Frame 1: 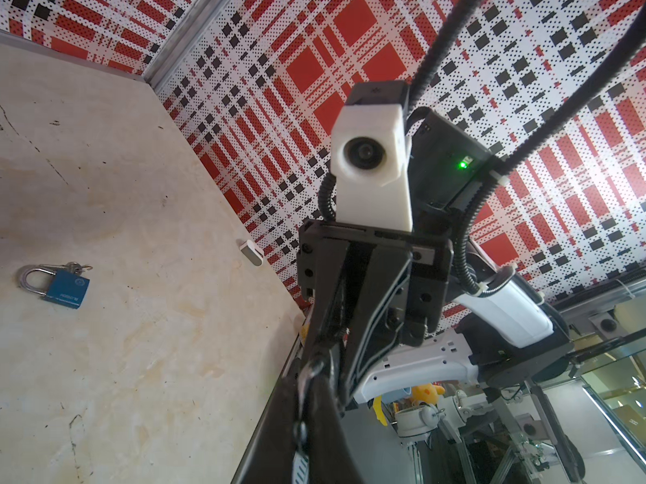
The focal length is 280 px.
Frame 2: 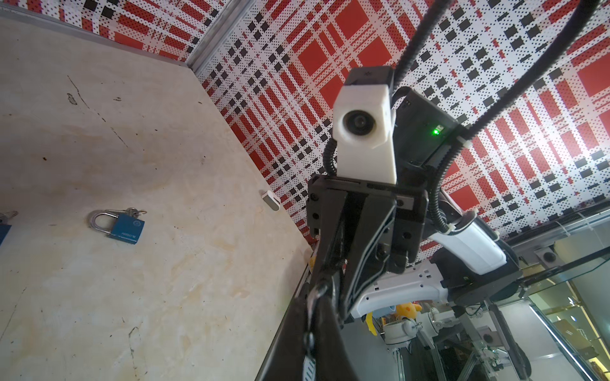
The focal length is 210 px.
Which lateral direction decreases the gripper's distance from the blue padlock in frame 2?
left

